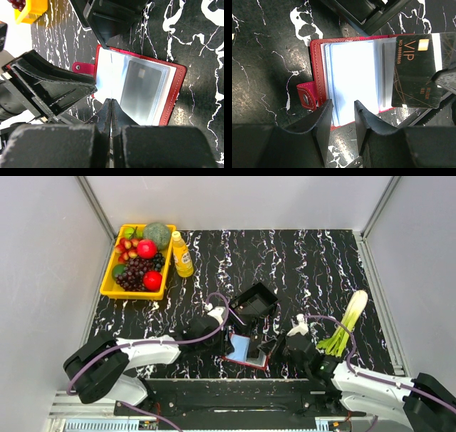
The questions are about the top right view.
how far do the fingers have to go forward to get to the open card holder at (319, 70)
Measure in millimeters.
19 mm
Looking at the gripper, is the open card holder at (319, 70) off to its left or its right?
Left
